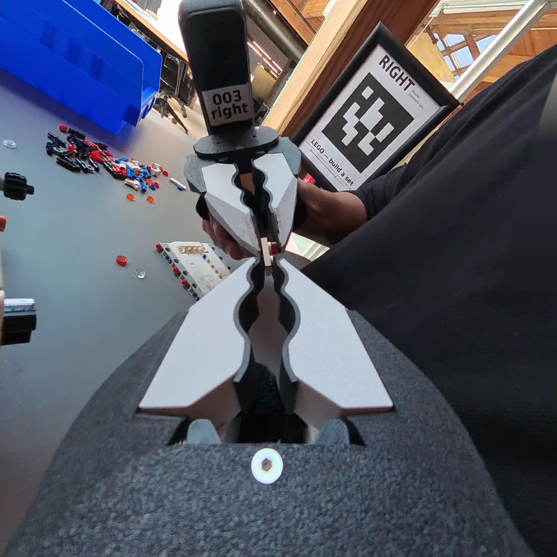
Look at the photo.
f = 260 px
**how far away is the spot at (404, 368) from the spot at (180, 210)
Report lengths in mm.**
328

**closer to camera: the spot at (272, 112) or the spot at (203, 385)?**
spot at (203, 385)

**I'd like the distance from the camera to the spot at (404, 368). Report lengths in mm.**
75

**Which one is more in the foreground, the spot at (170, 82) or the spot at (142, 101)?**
spot at (142, 101)

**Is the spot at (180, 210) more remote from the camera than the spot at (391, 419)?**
yep

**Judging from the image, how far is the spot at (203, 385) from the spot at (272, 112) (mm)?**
968

